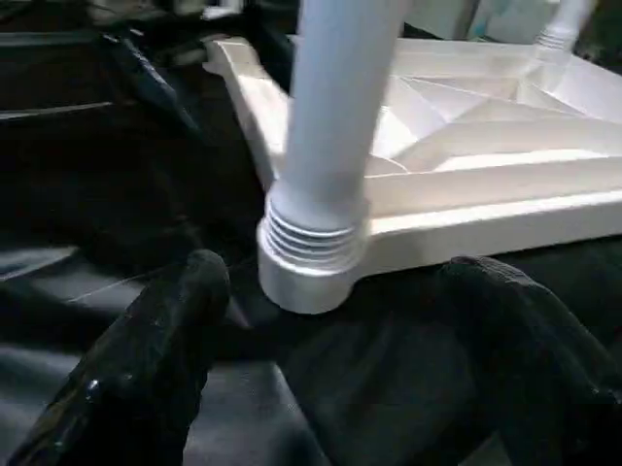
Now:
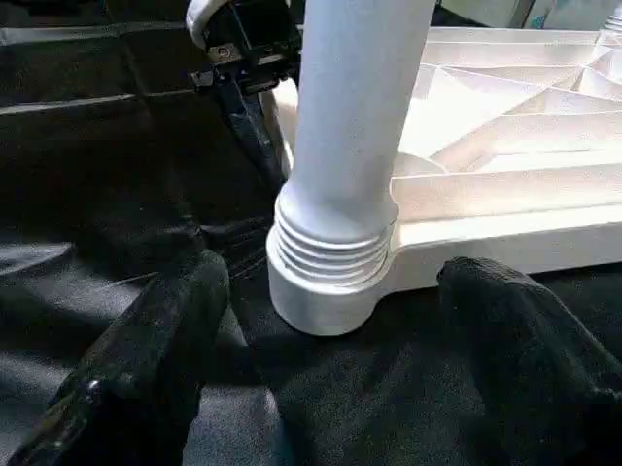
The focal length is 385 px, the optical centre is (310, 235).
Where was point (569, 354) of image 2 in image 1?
on the gripper
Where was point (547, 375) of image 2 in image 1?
on the gripper
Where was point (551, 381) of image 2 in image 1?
on the gripper
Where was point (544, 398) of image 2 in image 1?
on the gripper
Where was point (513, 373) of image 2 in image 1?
on the gripper
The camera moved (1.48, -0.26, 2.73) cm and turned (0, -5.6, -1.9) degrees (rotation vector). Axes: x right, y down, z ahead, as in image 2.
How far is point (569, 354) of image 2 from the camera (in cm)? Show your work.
Same point in image 1: it moves with the camera, so can't triangulate
Depth by eye ≈ 6.3 cm
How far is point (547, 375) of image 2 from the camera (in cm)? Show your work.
Same point in image 1: it moves with the camera, so can't triangulate
Depth by eye ≈ 6.5 cm
